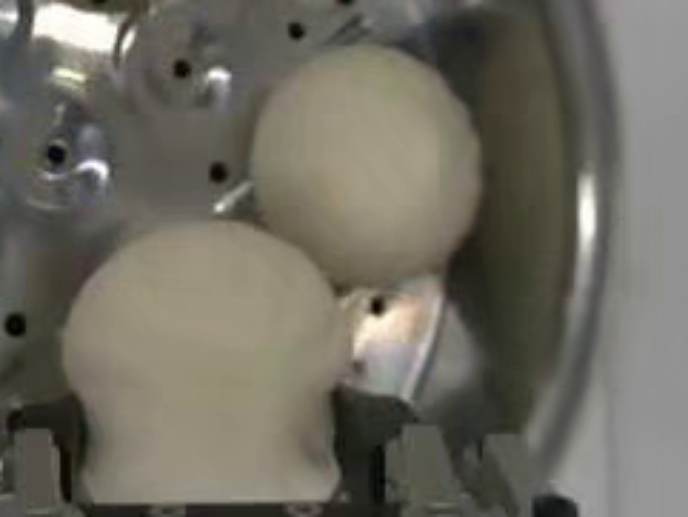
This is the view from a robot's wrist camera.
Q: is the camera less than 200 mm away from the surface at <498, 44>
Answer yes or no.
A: No
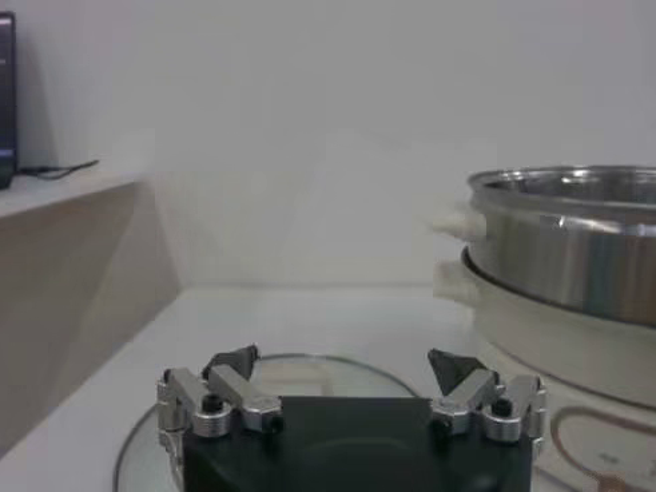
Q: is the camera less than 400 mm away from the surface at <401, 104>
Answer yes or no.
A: No
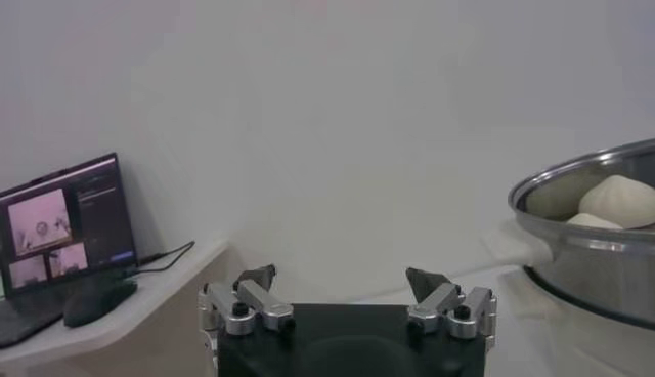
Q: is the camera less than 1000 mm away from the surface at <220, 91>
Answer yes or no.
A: Yes
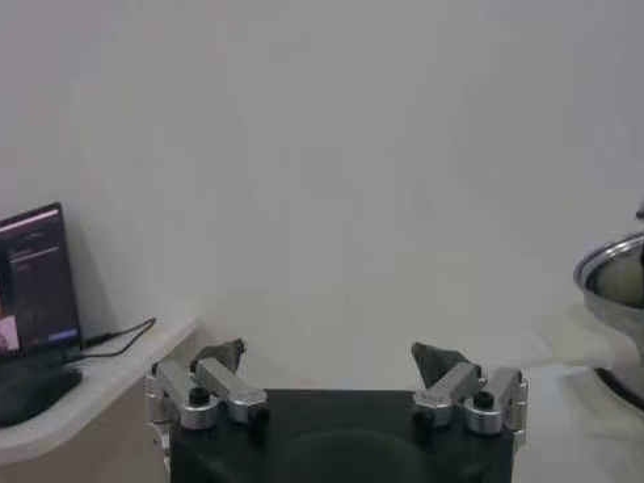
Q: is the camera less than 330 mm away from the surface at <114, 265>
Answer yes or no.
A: No
